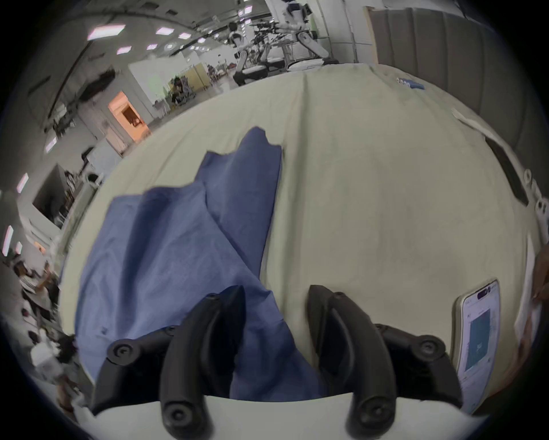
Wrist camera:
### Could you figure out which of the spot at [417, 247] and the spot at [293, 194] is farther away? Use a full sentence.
Of the spot at [417, 247] and the spot at [293, 194], the one with the larger depth is the spot at [293, 194].

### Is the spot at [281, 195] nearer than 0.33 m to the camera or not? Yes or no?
Yes

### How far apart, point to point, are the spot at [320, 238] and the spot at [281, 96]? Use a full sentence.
A string stretched from the spot at [320, 238] to the spot at [281, 96] would measure 0.376 m.

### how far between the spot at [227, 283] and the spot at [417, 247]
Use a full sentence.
The real-world distance between the spot at [227, 283] and the spot at [417, 247] is approximately 0.175 m.

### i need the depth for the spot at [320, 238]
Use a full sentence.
From the viewpoint of this photo, the spot at [320, 238] is 0.122 m away.

